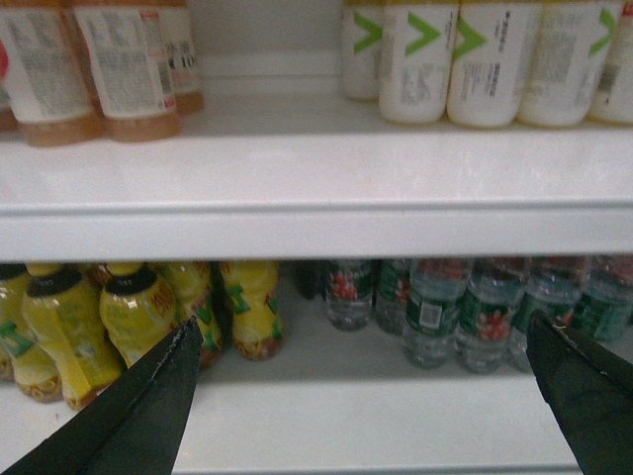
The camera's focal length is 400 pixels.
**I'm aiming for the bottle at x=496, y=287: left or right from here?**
right

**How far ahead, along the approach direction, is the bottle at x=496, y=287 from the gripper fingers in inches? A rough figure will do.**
11 in

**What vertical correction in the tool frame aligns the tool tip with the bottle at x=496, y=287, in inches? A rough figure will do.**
7 in down

